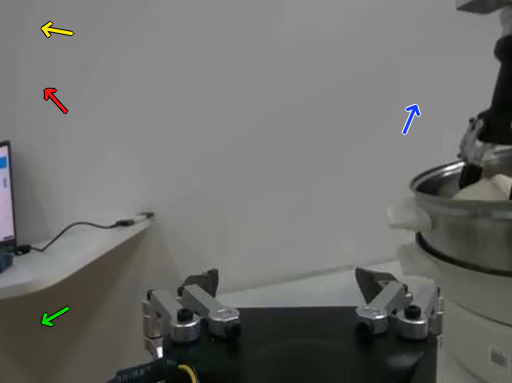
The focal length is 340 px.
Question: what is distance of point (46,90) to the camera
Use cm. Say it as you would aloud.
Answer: seventy-six centimetres

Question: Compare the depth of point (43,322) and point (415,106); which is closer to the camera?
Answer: point (415,106)

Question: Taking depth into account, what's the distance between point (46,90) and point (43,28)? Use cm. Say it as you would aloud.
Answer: thirteen centimetres

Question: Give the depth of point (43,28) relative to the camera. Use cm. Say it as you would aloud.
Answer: seventy-four centimetres

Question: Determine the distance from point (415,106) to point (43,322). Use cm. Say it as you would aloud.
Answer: one hundred one centimetres

